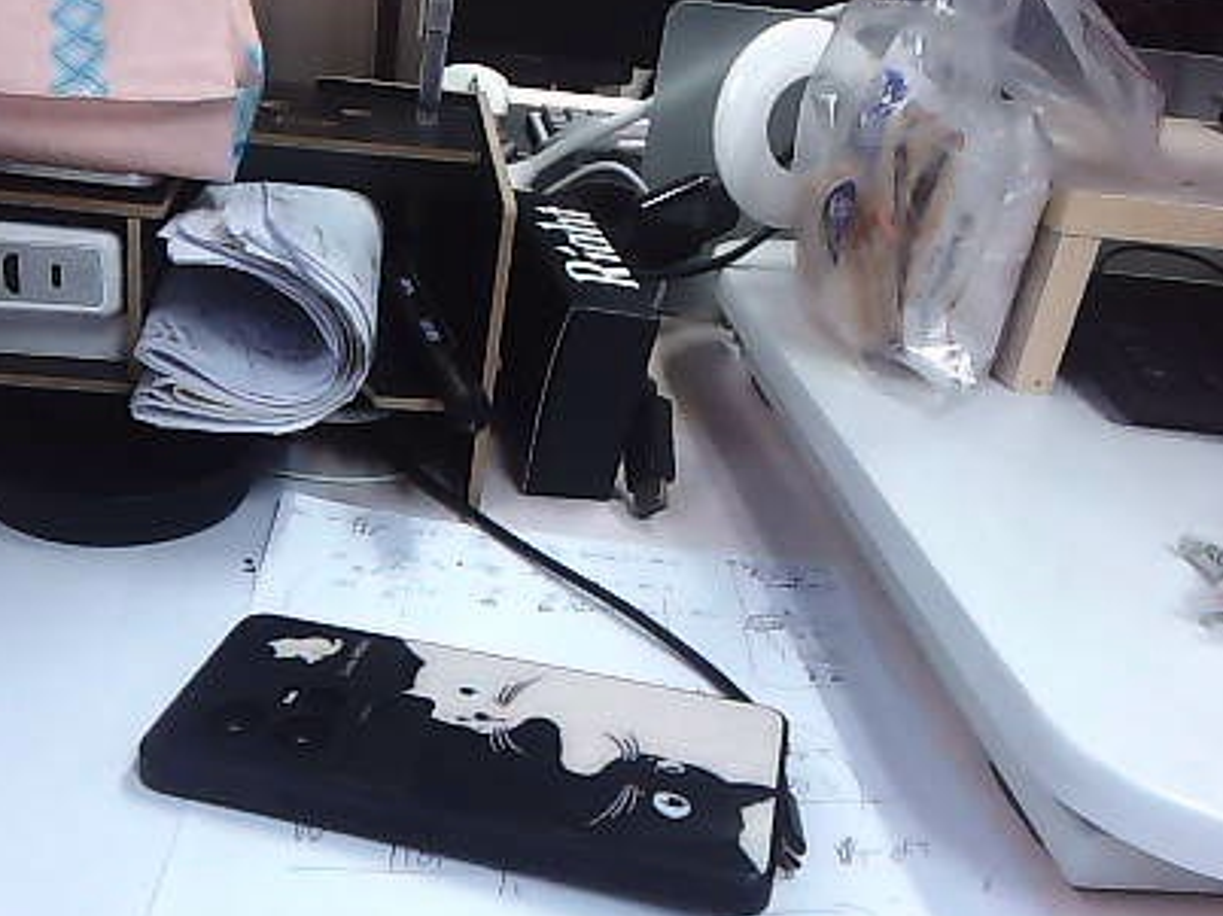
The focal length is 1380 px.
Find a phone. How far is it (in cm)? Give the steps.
Pixel: (470, 762)
Edge pixels: (173, 704), (797, 822)
Size in the image = √((797 − 173)² + (822 − 704)²) = 635 px
Real size ≈ 17.0 cm
Distance from the camera = focal length × real size ÷ size in the image = 1380 × 17.0 ÷ 635 = 36.9 cm
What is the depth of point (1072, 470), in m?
0.494
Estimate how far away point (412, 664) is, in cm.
40.5
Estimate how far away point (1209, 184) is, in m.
0.565
